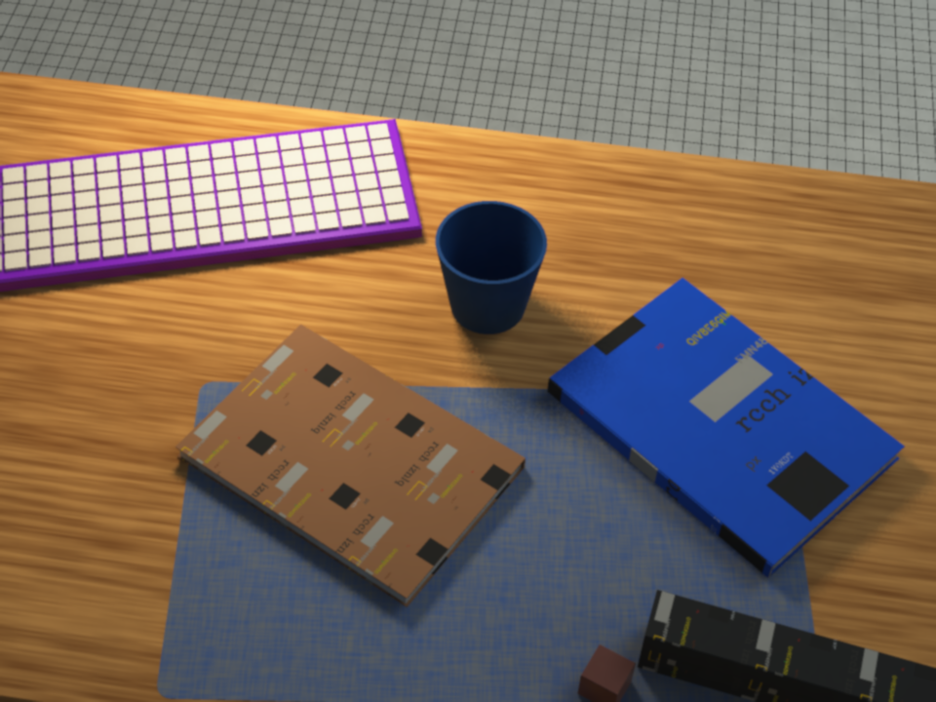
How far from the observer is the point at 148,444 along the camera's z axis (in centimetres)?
115.5

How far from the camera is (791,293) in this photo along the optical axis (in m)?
1.26

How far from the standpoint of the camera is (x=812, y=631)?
107.3cm

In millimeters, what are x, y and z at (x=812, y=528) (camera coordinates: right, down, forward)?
(241, 125, 1104)

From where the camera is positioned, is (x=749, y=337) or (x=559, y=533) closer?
(x=559, y=533)

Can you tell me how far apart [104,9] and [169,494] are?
1455 mm

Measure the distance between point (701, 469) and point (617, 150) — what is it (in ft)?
1.12

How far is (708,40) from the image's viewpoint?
2.39m

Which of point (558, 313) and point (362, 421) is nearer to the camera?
point (362, 421)

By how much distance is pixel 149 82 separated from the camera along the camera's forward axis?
7.551 ft

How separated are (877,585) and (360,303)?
0.45 metres

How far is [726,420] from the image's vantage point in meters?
1.16

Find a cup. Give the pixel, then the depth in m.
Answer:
(489,255), 1.244 m

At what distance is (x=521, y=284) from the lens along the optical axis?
3.847 feet

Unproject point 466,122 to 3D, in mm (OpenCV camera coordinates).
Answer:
(-2, -328, 2266)

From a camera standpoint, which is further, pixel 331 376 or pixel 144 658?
pixel 331 376

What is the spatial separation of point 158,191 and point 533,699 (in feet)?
1.74

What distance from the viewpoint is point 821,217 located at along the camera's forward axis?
51.66 inches

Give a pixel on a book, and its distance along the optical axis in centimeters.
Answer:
(352, 462), 113.3 centimeters
